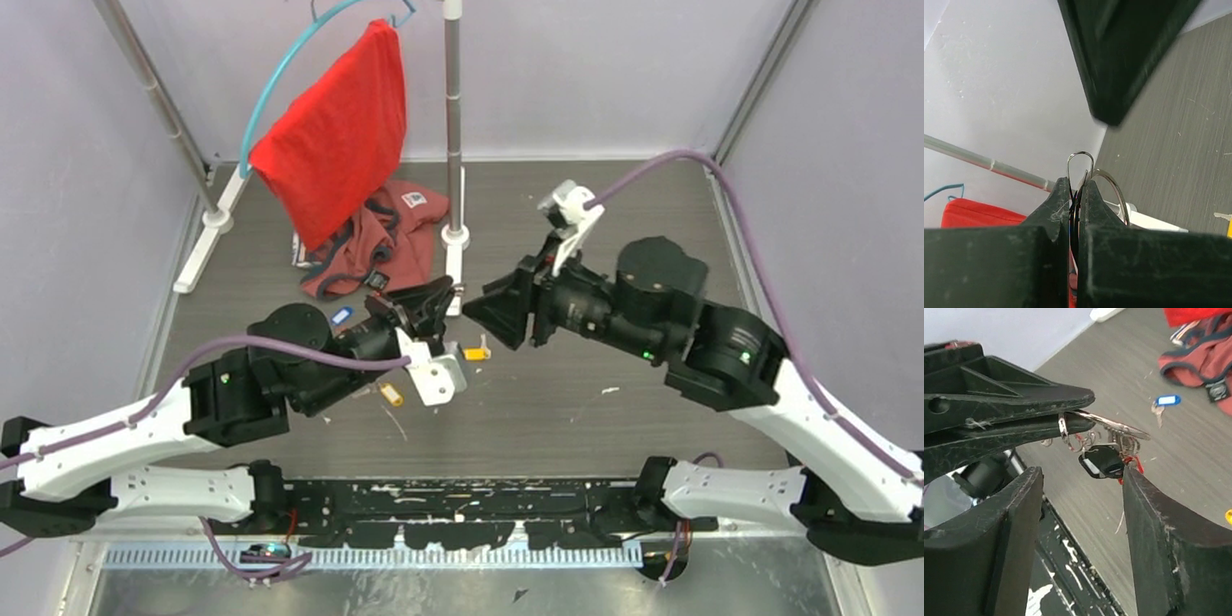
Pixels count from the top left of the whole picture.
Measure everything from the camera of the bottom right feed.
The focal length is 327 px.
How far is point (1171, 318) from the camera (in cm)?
55.4
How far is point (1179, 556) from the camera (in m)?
0.06
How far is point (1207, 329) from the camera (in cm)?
63.6
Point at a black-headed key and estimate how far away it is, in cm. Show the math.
Location: (1102, 461)
Edge pixels: (1101, 444), (1101, 478)
Apparent span = 478 - 444 = 34 px
Actual span ≈ 2.7 cm
Depth = focal length × actual span / apparent span = 327 × 2.7 / 34 = 26.0 cm
